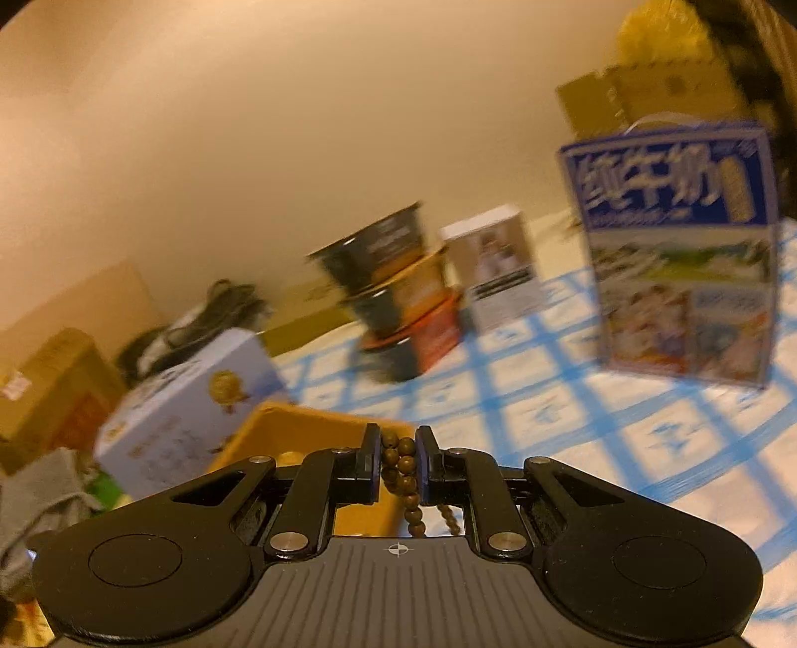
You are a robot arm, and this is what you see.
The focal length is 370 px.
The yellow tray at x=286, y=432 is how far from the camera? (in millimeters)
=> 466 mm
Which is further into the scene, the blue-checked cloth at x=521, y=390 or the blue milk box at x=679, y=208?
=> the blue-checked cloth
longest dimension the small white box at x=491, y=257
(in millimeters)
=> 189 mm
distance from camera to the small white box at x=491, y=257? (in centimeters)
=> 58.6 cm
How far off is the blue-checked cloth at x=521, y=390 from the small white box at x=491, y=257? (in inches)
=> 9.2 in
